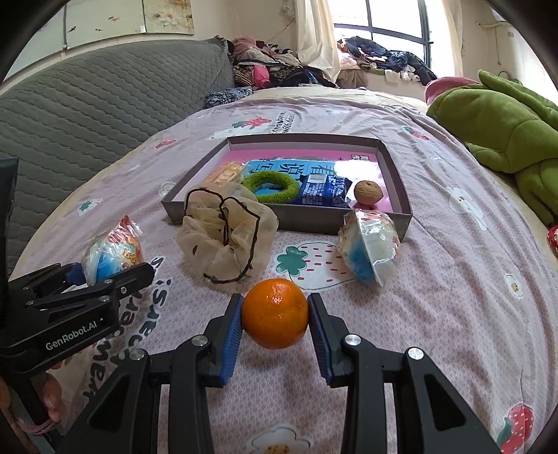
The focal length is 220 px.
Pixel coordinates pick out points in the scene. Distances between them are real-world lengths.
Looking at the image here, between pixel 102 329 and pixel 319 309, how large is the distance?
0.112 metres

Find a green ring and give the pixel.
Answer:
(272, 186)

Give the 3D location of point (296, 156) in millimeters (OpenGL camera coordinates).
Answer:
(34, 151, -346)

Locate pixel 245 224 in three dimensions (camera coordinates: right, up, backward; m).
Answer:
(-0.026, 0.017, -0.177)

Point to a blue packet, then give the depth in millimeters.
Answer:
[322,190], 222 millimeters

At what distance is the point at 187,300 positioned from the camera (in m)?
0.167

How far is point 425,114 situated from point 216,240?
79.0 centimetres

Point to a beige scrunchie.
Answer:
(227,238)

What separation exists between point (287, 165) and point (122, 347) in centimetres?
32.2

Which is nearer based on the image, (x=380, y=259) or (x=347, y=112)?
(x=380, y=259)

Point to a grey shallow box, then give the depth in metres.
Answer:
[308,218], 0.207 metres

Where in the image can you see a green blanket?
(505,132)

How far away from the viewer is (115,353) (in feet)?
0.408

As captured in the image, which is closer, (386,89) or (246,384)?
(246,384)

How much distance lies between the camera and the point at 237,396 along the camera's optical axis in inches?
4.25

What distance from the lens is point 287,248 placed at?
0.201 m

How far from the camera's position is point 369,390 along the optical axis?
4.7 centimetres

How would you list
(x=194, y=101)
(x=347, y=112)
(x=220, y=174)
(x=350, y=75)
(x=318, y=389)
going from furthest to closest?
(x=350, y=75)
(x=194, y=101)
(x=347, y=112)
(x=220, y=174)
(x=318, y=389)

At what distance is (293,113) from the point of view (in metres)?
0.562

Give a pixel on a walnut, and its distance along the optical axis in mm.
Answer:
[367, 192], 220 mm

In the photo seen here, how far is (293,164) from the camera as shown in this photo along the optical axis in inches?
12.81

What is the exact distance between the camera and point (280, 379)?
116 millimetres

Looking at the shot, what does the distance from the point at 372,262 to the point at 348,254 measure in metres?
0.023
